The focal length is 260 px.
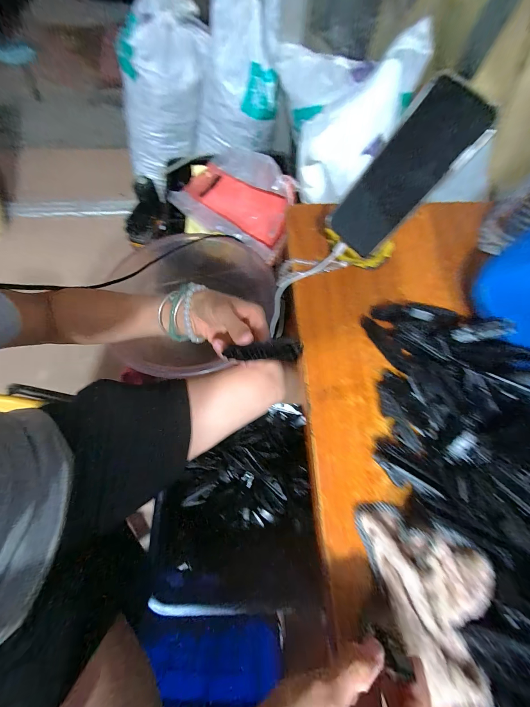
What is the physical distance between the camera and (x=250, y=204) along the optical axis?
2.528 feet

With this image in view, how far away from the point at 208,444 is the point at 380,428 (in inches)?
11.12

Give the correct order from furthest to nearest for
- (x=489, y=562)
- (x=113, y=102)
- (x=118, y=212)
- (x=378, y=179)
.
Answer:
(x=113, y=102) → (x=118, y=212) → (x=378, y=179) → (x=489, y=562)

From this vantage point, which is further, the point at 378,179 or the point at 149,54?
the point at 149,54

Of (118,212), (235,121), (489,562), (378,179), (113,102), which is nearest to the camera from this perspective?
(489,562)

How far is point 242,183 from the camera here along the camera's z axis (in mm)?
789

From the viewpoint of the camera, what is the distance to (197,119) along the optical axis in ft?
2.86

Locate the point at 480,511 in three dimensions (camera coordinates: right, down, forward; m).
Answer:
(0.201, 0.147, 0.240)

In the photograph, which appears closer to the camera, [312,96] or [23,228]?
[312,96]

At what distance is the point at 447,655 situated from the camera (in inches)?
7.98

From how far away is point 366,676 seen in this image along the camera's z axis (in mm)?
173

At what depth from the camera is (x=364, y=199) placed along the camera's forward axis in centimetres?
31.7

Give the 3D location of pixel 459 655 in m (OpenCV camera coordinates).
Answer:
(0.155, 0.240, 0.205)

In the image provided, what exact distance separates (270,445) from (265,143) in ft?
3.21

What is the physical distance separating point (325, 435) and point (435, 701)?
0.21 meters

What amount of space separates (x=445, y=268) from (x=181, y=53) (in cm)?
97.7

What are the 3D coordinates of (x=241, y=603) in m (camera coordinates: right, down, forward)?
(-0.042, 0.449, 0.462)

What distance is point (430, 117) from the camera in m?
0.26

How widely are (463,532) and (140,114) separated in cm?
132.5

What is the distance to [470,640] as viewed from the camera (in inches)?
8.06

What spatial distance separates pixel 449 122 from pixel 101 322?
436 mm

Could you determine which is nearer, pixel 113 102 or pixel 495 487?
pixel 495 487

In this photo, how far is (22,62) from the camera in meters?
1.60
